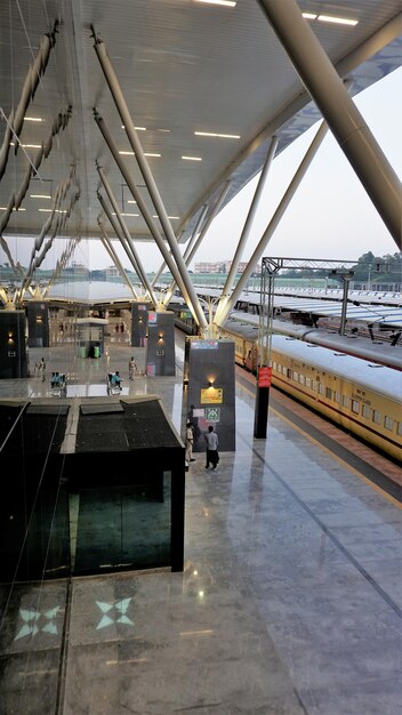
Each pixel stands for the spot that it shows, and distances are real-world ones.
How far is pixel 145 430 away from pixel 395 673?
6102 mm

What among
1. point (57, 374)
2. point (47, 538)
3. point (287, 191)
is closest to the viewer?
point (47, 538)

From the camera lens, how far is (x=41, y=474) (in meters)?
4.87

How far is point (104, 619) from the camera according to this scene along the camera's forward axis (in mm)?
7832

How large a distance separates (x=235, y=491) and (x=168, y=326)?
19.2 metres

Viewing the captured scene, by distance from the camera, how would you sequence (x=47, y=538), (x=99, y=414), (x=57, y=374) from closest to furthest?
(x=47, y=538)
(x=57, y=374)
(x=99, y=414)

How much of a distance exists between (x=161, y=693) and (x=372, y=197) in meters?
6.59

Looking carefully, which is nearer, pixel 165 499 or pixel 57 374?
pixel 57 374

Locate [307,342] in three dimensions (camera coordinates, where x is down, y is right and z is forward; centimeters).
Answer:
(-87, 600, 2669)

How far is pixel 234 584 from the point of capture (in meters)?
8.88

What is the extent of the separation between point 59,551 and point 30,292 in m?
5.24

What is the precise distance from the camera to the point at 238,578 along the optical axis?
9.06m

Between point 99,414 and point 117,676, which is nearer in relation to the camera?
point 117,676

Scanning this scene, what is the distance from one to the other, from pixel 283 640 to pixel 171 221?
121 feet

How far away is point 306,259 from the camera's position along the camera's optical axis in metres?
20.4

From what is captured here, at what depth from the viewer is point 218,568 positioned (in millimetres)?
9406

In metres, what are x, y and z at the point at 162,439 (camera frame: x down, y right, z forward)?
(1.67, -0.78, 9.71)

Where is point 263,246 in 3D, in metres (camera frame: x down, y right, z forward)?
(-3.88, 2.17, 16.53)

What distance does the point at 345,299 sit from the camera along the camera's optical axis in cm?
2422

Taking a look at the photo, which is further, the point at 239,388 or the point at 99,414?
the point at 239,388

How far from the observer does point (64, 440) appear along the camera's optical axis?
8.80 meters

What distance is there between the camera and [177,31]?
10.6 metres

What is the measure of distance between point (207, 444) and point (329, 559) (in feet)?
19.0
